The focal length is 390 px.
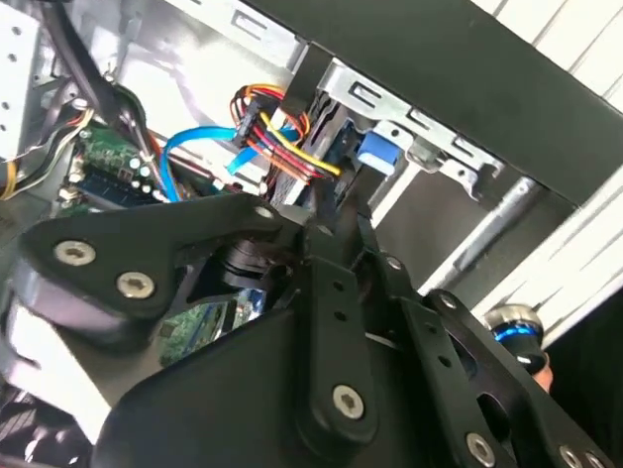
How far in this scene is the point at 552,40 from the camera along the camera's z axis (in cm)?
29.3

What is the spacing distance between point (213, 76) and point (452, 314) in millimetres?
262

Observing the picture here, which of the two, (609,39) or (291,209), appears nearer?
(291,209)

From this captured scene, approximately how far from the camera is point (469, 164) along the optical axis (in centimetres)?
15.9

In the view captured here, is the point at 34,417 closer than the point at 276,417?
No

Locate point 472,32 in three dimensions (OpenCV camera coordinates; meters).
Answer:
(0.053, -0.066, 0.128)

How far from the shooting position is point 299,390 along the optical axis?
2.58 inches

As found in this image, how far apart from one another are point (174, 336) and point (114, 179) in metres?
0.190

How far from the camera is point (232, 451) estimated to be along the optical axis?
0.055 meters

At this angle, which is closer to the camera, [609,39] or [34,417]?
[609,39]

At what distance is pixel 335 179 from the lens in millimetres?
173

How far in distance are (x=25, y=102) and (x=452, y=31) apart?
162mm

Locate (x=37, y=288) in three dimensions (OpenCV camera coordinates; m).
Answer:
(-0.043, 0.009, 0.061)

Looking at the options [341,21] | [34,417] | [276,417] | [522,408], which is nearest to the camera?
[276,417]

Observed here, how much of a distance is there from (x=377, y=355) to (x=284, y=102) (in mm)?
98

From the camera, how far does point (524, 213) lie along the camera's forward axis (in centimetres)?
16.6

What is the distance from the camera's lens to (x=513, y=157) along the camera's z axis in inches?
5.98

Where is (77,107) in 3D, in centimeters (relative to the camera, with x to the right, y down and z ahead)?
(-15.9, -8.6, 26.2)

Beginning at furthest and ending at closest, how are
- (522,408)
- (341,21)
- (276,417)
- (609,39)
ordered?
(609,39) → (341,21) → (522,408) → (276,417)

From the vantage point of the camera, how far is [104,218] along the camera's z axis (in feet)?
0.255

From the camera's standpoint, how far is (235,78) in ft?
0.985

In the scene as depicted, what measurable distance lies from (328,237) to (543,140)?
0.314 ft

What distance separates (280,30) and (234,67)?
182 millimetres
